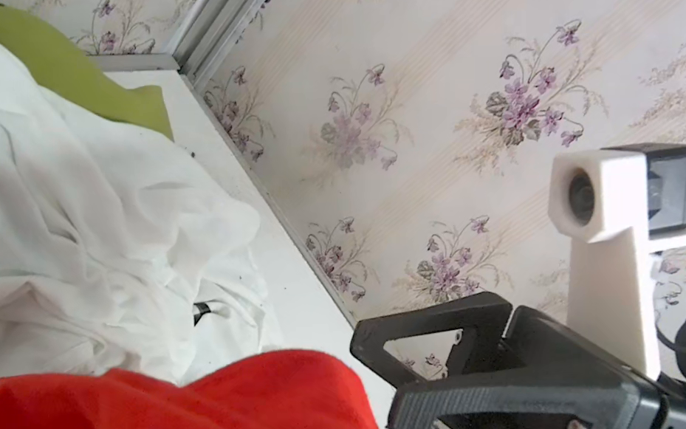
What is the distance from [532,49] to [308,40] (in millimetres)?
269

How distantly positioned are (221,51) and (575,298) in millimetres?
600

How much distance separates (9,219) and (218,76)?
463mm

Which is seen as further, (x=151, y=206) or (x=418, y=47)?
(x=418, y=47)

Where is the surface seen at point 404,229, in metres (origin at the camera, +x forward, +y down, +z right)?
(0.657, 0.021, 0.083)

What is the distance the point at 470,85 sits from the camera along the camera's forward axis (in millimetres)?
577

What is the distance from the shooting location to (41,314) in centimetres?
32.0

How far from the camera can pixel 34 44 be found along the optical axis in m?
0.351

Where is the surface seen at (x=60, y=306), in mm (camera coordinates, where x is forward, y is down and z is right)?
(322, 56, -177)

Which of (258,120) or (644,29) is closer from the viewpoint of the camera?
(644,29)

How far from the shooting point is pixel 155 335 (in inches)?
14.69

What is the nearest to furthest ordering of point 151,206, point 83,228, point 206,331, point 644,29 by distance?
point 83,228, point 151,206, point 206,331, point 644,29

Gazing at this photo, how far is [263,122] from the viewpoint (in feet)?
2.332

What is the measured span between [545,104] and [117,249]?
0.443 m

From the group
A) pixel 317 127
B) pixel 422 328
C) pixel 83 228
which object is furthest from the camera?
pixel 317 127

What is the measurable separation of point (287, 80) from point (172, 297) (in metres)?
0.359

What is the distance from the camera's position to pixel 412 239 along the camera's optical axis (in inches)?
25.77

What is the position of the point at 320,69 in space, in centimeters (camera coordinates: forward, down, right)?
(65.4, -16.5, -2.5)

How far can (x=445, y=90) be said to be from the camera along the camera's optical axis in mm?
591

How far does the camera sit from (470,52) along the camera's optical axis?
1.866ft

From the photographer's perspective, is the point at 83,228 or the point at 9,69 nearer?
the point at 9,69

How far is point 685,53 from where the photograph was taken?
0.481 m

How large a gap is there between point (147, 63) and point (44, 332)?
1.359ft
